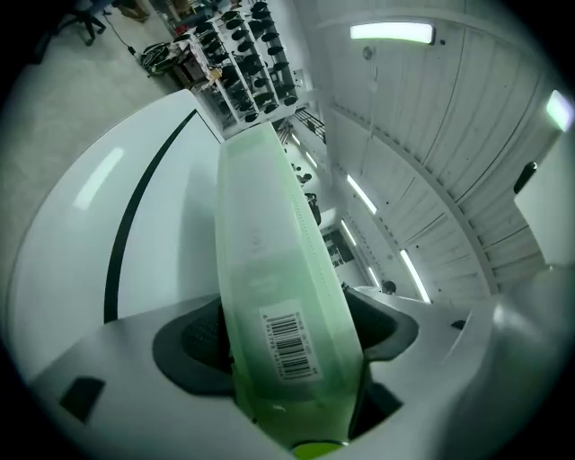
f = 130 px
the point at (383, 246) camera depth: 3.64 metres
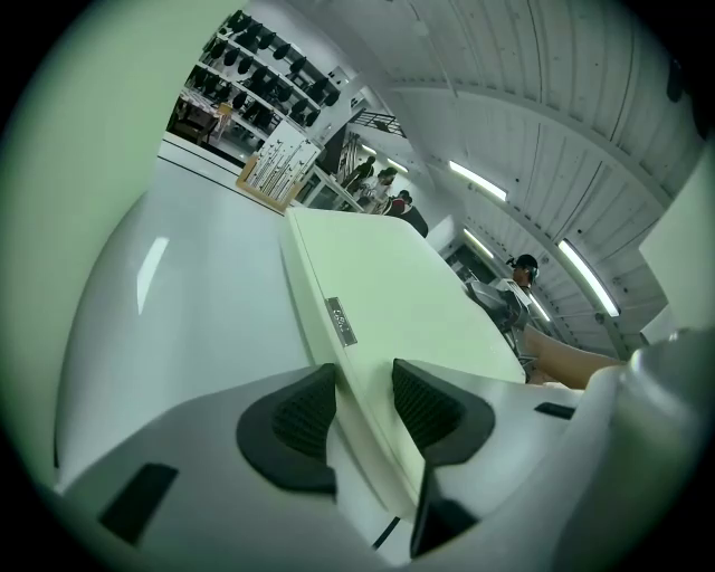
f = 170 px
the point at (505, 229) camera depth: 3.08 metres
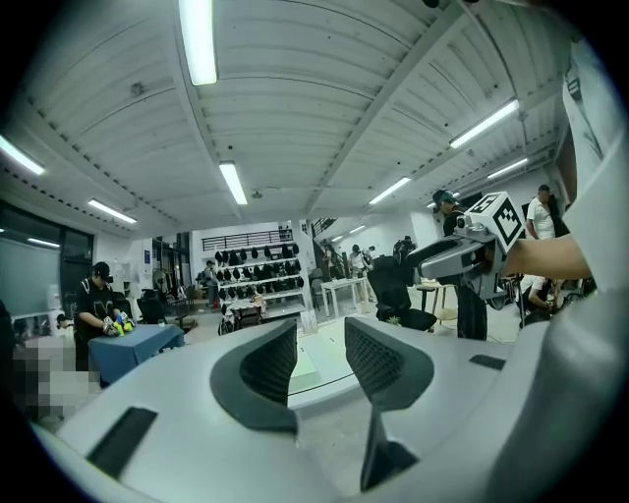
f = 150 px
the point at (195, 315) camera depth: 3.28 metres
